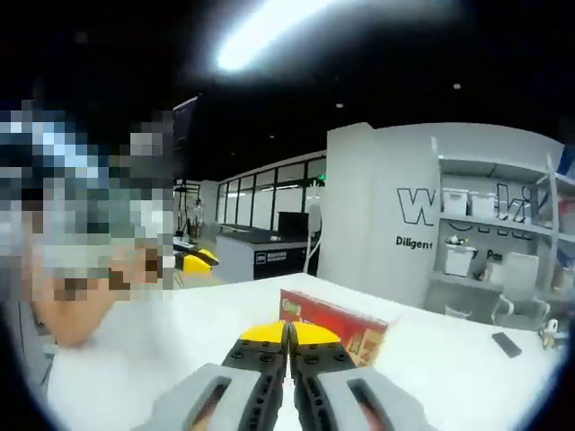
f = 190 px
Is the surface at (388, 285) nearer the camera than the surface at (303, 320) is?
Nope.
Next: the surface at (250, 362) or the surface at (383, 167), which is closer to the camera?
The surface at (250, 362).
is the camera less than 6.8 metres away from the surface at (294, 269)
Yep.
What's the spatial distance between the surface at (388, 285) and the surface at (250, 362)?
2.66 metres.
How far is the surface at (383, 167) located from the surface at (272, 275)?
2.13 metres.
